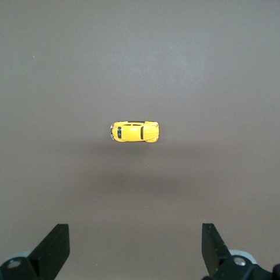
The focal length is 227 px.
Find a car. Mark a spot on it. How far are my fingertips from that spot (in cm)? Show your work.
Where the fingertips would meet: at (136, 228), depth ≈ 16.4 cm
Car: at (135, 131), depth ≈ 49.4 cm
Ahead = object depth - fingertip depth = 49.4 - 16.4 = 33.0 cm
Right of the fingertips ≈ -2.3 cm
Down from the fingertips ≈ -8.5 cm
Distance = √(ahead² + right² + down²) = √(33.0² + (-2.3)² + (-8.5)²) = 34.2 cm
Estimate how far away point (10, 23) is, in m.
0.485
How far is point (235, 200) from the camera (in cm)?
55.8
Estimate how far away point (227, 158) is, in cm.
53.8
